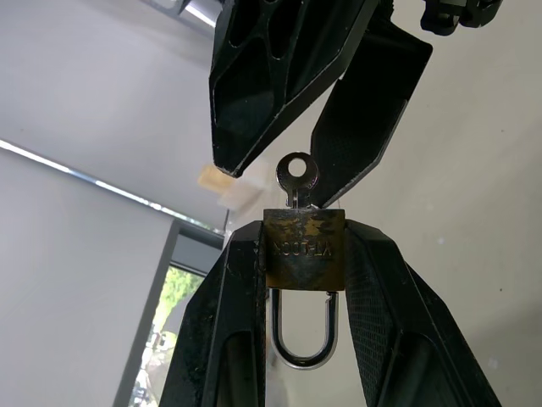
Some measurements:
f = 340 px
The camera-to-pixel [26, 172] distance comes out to eighty-four centimetres.
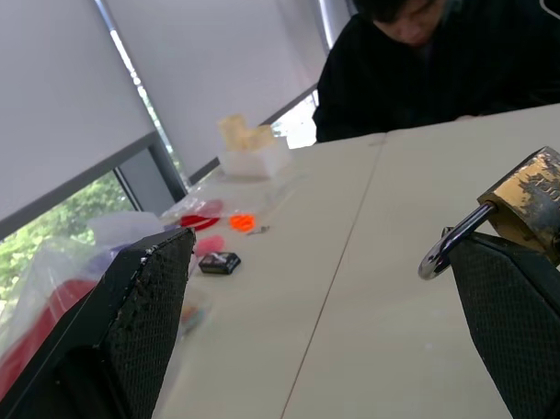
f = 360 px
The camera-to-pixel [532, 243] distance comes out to nine centimetres.
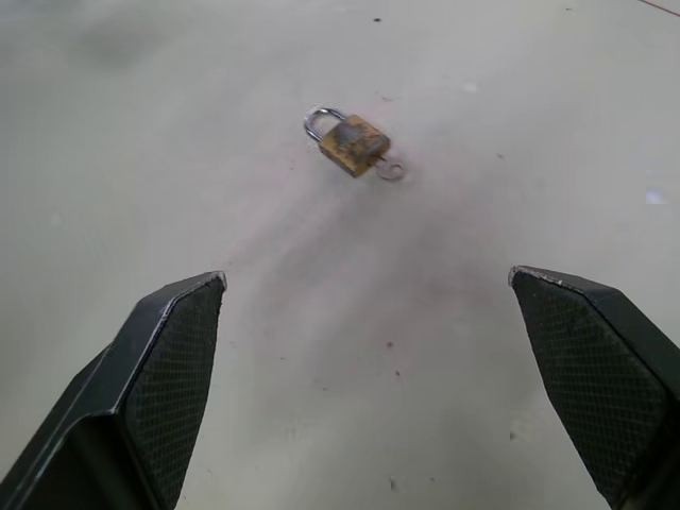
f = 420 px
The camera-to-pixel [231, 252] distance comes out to seventeen centimetres.
